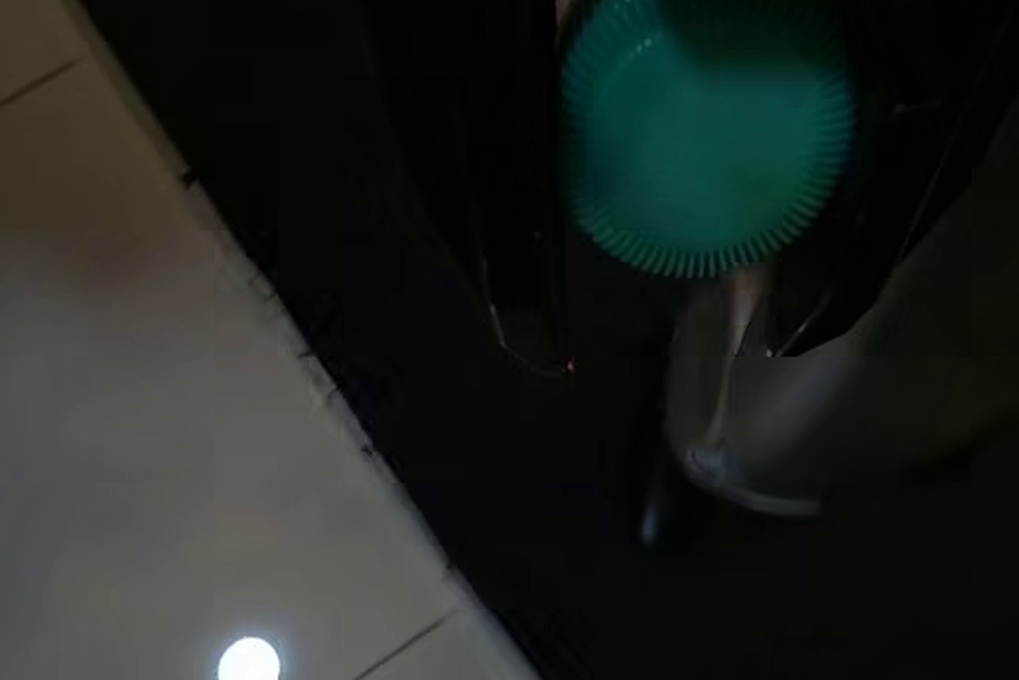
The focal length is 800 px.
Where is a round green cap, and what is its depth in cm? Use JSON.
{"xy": [708, 146], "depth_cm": 8.0}
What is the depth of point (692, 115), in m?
0.08
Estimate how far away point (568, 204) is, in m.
0.08
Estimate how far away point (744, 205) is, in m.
0.08
